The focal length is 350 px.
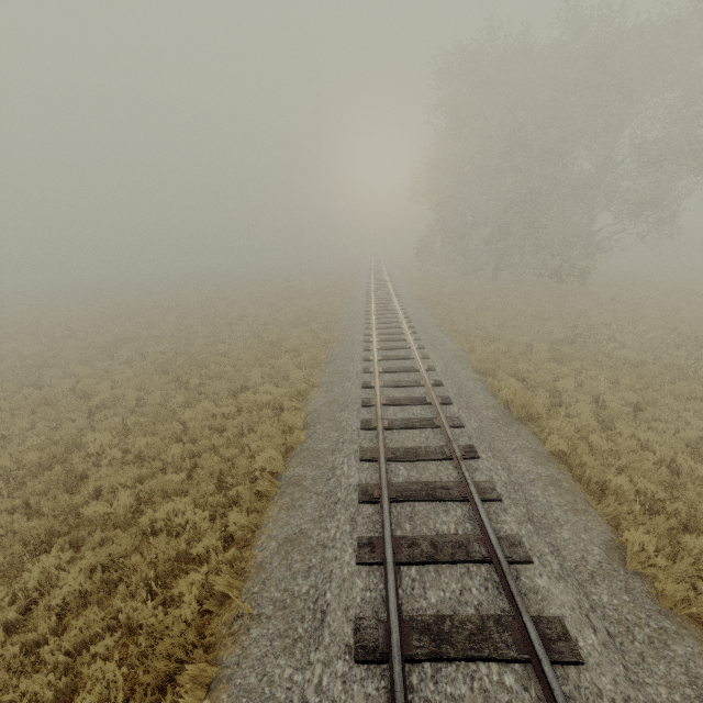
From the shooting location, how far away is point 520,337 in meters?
15.5

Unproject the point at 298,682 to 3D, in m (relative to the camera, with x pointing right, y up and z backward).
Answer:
(-0.59, -3.70, -3.92)

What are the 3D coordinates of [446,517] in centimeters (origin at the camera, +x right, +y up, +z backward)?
(158, -277, -585)

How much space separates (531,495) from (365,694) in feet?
14.1

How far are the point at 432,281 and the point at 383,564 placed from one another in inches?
1260

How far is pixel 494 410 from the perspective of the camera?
375 inches

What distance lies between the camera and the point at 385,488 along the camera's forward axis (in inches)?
247

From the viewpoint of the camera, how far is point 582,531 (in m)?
5.66

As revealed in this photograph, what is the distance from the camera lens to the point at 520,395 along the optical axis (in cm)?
924

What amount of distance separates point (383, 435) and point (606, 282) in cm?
2976

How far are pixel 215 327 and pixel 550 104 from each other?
89.7ft

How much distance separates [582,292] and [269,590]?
2762 centimetres

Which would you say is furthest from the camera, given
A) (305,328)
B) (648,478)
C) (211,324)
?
(211,324)

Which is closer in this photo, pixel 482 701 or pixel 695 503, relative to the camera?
pixel 482 701

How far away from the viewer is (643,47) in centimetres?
1989

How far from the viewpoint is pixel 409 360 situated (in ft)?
42.7

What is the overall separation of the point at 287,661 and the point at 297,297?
27.8 meters

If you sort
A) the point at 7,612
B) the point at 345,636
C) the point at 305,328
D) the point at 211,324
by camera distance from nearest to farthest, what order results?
1. the point at 345,636
2. the point at 7,612
3. the point at 305,328
4. the point at 211,324

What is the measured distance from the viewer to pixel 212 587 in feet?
17.8

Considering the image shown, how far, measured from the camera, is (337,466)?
7.46 metres

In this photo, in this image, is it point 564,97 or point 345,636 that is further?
point 564,97

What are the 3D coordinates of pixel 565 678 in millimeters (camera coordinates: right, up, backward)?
(2256, -3450, -3711)

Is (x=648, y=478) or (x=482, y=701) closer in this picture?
(x=482, y=701)
